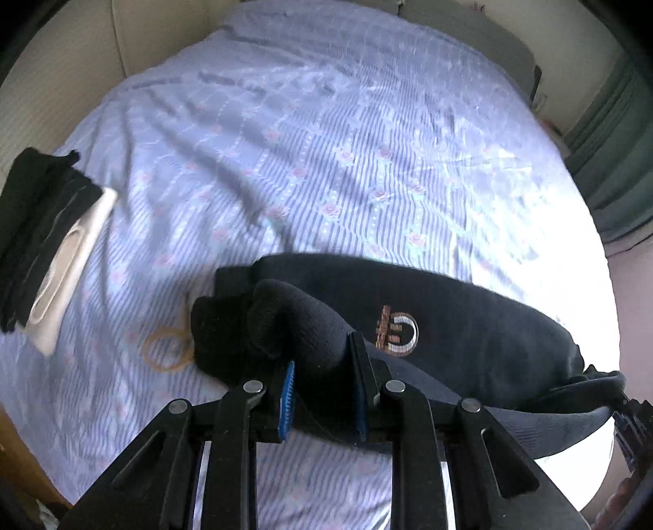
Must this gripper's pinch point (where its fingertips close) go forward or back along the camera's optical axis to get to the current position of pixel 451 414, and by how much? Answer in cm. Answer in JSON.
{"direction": "back", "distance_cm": 6.5}

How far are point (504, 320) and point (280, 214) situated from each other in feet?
0.901

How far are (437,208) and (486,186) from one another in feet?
0.467

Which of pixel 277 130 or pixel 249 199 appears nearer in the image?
pixel 249 199

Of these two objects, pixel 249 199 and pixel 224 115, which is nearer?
pixel 249 199

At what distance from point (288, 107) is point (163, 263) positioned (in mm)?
299

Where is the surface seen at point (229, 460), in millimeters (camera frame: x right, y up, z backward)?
(-22, -43, -45)

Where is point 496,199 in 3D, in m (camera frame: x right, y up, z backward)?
(0.286, 0.128, -0.326)

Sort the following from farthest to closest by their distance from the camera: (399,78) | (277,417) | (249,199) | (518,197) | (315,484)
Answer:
(399,78) > (518,197) > (249,199) > (315,484) > (277,417)

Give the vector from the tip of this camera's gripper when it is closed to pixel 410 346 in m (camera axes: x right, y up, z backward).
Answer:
(0.075, -0.024, -0.069)

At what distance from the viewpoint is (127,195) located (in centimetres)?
24.5

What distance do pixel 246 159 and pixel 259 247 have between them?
13.0 cm

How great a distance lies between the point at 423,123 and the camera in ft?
1.210

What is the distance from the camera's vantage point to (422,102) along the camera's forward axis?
1.340 feet

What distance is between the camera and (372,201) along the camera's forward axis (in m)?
0.279

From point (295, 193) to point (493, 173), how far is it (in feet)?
1.202

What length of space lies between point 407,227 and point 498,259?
0.147m

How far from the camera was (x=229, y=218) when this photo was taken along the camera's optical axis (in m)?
0.250

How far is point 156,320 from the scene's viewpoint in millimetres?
204

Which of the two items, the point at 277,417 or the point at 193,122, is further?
the point at 193,122

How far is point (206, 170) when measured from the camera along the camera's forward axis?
27.2 centimetres

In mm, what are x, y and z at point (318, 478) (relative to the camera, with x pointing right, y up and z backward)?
(-3, -183, -174)

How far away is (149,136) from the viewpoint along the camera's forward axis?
0.290 meters

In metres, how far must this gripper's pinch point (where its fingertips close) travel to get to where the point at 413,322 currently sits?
0.105

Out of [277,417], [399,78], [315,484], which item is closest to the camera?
[277,417]

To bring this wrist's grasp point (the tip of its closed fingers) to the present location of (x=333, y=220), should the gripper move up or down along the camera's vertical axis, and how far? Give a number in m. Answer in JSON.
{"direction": "up", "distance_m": 0.096}

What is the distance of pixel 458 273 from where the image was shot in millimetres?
261
